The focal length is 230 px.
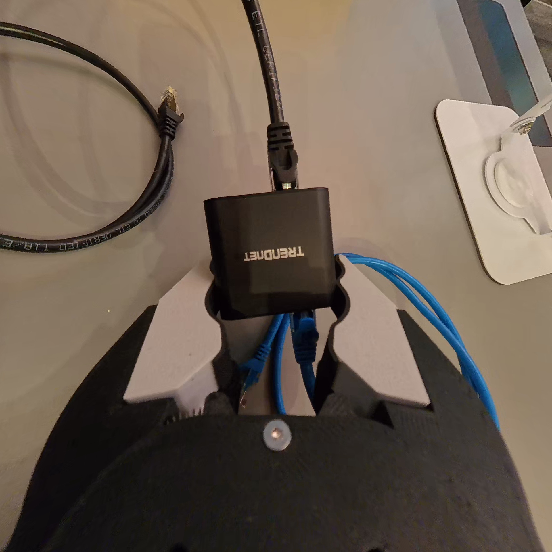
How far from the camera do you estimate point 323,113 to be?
22.1 centimetres

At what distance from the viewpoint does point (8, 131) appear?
14.1 centimetres

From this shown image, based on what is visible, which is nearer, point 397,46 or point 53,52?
point 53,52

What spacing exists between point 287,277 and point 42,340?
143 mm

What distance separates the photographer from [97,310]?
0.139m

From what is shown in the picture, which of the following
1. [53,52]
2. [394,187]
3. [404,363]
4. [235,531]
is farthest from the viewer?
[394,187]

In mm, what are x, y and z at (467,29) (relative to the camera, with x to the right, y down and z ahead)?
(272, -351, 329)

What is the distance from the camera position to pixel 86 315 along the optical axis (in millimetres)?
137

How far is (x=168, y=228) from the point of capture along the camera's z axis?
161mm

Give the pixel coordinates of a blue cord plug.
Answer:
[304,337]

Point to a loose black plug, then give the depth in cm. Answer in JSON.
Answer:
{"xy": [168, 104], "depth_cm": 16.3}

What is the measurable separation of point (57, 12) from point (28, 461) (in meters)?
0.284

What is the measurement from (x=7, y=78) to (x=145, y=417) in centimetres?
22.8

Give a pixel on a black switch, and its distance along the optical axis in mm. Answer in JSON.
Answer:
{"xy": [270, 254], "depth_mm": 95}

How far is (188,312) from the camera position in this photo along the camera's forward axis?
0.284 ft

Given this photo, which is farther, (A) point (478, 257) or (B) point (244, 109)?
(A) point (478, 257)

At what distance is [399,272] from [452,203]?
0.146m

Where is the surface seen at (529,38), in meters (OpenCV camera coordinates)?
(0.420, -0.395, 0.385)

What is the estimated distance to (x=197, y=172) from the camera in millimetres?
174

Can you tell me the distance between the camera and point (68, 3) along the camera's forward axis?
165mm

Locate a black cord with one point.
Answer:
[282,155]
